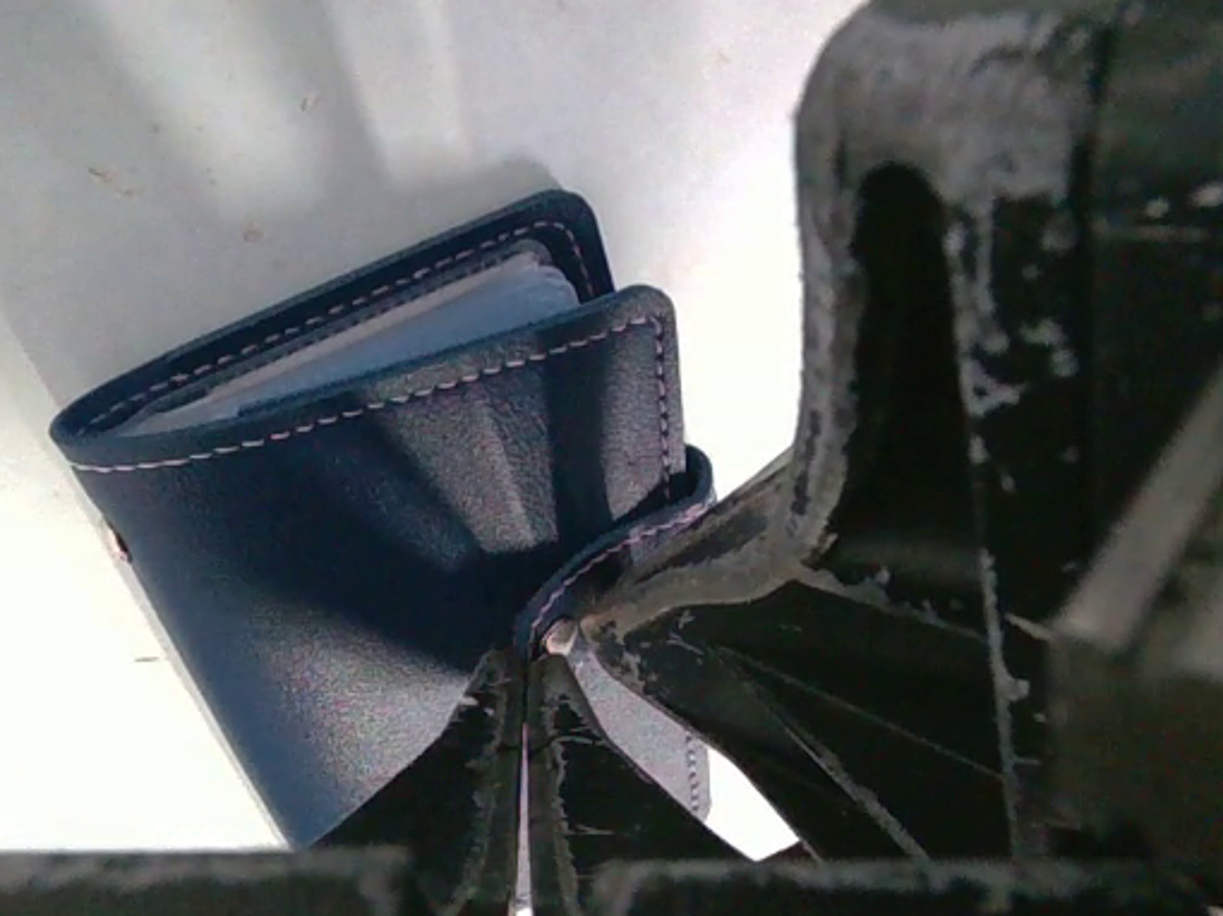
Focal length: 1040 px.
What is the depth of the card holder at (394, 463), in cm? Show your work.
Actual size ≈ 7.7 cm
Edges: (168, 634), (674, 346)
Apparent size = √((674 − 168)² + (634 − 346)²) = 582 px
Distance from the camera = focal length × actual size ÷ apparent size = 1040 × 7.7 ÷ 582 = 13.8 cm
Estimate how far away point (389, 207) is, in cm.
13.0
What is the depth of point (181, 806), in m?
0.168
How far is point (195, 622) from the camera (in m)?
0.134
